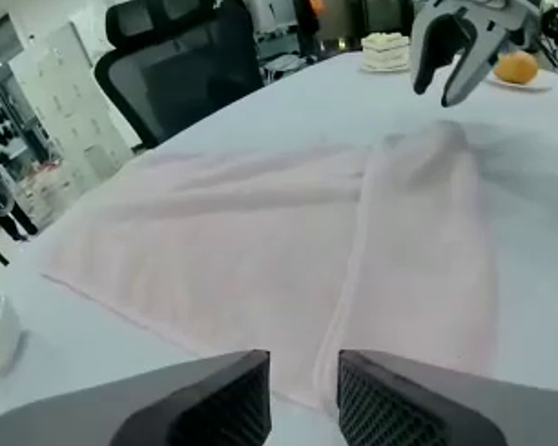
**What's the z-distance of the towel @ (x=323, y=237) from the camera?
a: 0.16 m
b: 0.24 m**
b

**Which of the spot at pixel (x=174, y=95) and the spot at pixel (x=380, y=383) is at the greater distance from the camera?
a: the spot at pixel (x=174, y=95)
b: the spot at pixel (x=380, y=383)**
a

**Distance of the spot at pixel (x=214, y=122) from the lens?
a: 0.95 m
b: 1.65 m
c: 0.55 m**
c

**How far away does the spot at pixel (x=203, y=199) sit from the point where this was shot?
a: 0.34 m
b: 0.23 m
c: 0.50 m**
a

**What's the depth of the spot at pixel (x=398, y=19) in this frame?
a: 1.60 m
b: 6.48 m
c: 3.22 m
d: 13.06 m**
c

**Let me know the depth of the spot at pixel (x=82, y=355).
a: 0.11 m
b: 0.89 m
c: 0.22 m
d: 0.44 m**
c

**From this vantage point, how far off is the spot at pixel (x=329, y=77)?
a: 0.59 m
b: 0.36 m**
a

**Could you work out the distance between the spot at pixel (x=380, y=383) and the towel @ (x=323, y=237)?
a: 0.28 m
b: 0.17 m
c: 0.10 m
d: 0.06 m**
b

